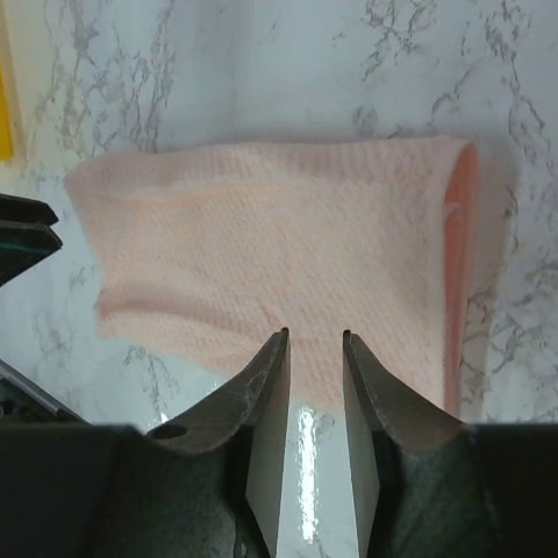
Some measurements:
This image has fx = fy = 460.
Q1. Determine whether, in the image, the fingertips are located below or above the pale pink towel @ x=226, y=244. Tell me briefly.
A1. In the image, the fingertips are below the pale pink towel @ x=226, y=244.

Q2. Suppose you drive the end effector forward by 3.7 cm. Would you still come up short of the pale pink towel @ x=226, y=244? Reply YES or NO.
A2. YES

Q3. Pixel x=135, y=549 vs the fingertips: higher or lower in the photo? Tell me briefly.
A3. Pixel x=135, y=549 is lower in the photo.

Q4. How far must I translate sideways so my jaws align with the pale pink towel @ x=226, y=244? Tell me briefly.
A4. Roughly 4.8 cm left for the pale pink towel @ x=226, y=244.

